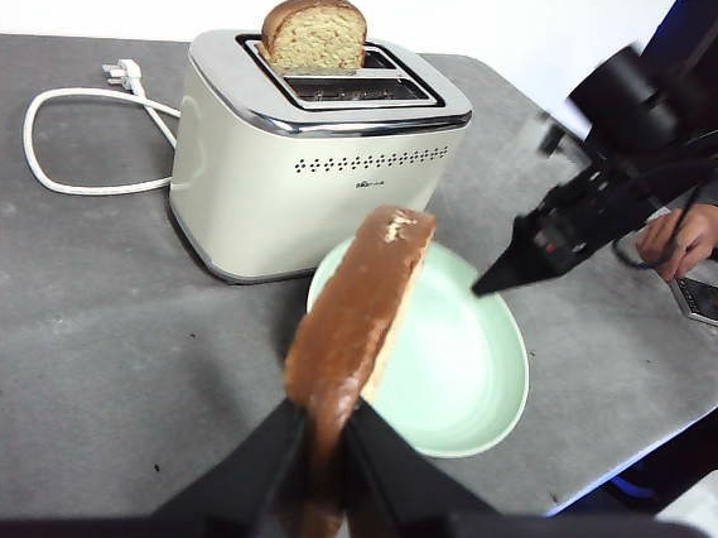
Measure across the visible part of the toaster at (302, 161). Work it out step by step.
Actual span ≈ 24.5 cm
Opposite edges: (177, 152), (443, 172)
Span in the image = √((443 − 177)² + (172 − 152)²) = 267 px
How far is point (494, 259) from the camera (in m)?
0.693
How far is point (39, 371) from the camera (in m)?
0.420
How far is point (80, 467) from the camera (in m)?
0.381
